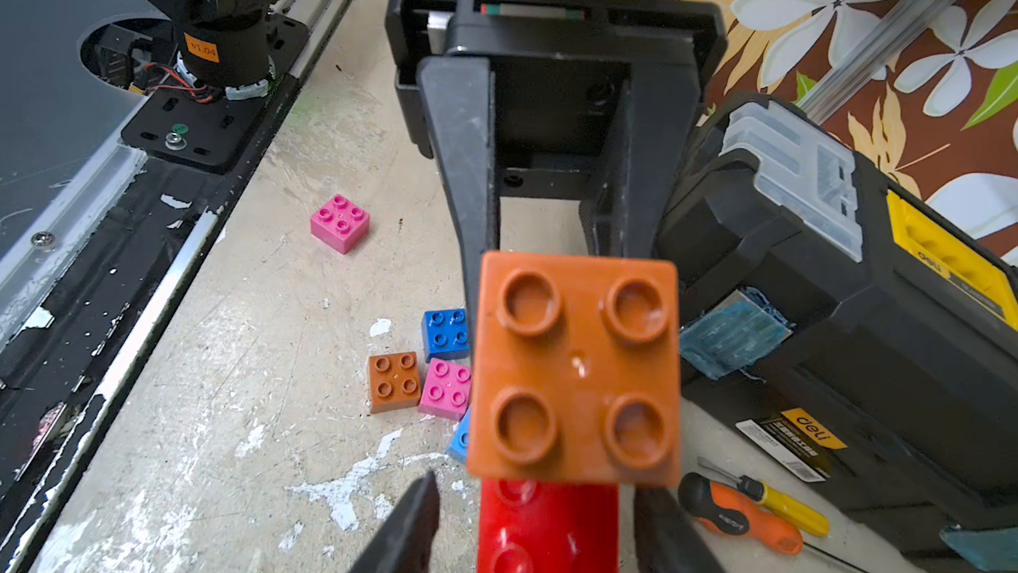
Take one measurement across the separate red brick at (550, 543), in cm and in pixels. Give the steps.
Physical span ≈ 2.9 cm
Opposite edges: (479, 540), (617, 546)
Span in pixels = √((617 - 479)² + (546 - 540)²) = 138 px
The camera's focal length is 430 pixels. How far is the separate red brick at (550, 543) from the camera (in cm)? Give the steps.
Distance = focal length · physical span / span in pixels = 430 · 2.9 / 138 = 9.0 cm
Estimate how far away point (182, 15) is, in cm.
29.4
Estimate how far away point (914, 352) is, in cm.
26.2
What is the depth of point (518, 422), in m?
0.06
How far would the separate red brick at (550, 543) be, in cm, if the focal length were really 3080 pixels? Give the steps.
Distance = focal length · physical span / span in pixels = 3080 · 2.9 / 138 = 64.7 cm
